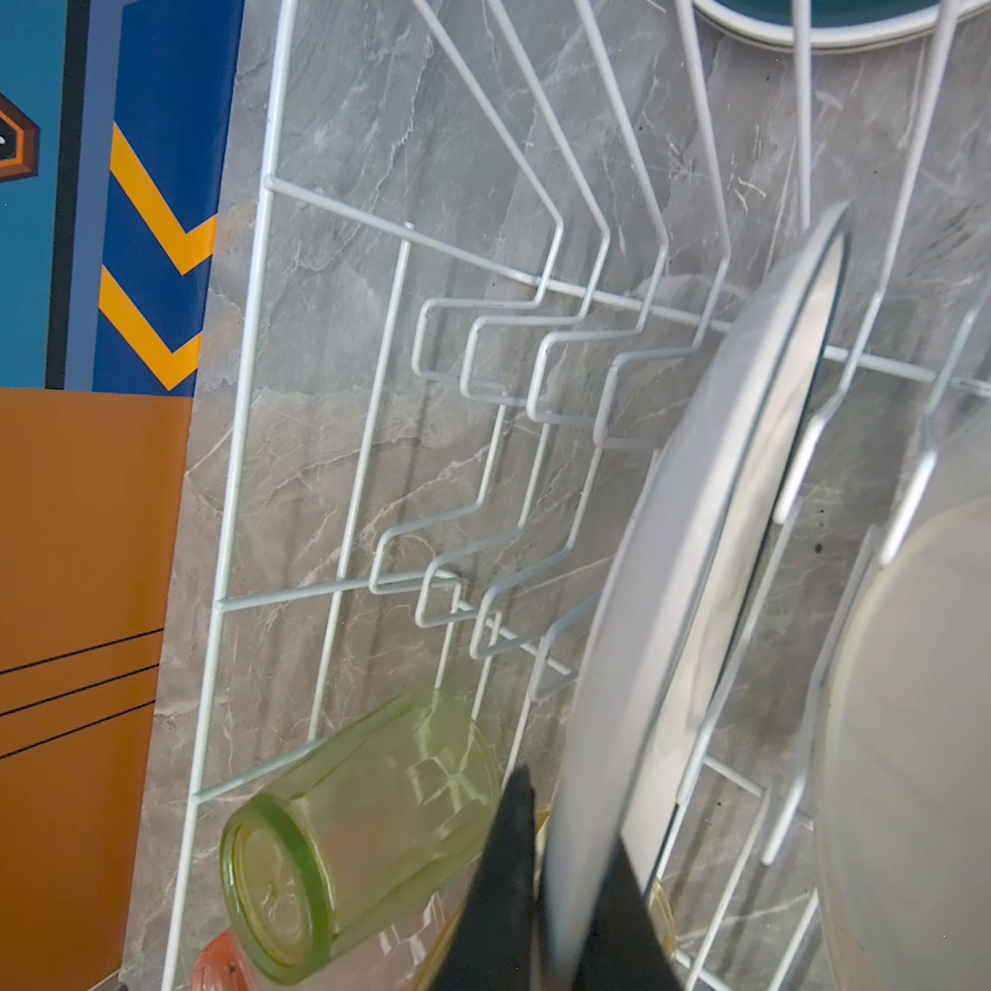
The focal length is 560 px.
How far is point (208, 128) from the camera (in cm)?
39.0
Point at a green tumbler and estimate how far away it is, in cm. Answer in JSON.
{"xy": [367, 827], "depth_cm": 21.3}
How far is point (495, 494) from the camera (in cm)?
28.4
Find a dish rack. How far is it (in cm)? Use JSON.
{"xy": [482, 637], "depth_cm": 29.3}
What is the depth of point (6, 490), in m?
0.37
